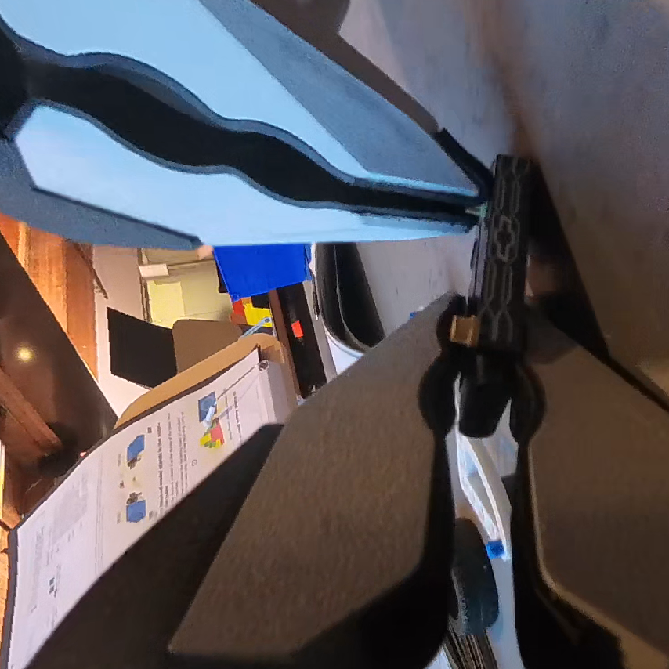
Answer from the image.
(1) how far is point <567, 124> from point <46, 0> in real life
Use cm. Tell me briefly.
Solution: Close to 9.4 centimetres.
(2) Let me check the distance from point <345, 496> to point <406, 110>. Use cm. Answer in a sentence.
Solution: It comes to 7.5 centimetres.
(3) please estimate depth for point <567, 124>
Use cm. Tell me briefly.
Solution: 11.2 centimetres or so.
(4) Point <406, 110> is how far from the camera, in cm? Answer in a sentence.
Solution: It's about 12.2 centimetres away.
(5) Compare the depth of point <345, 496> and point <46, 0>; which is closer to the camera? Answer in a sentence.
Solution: Point <345, 496> is the nearer one.
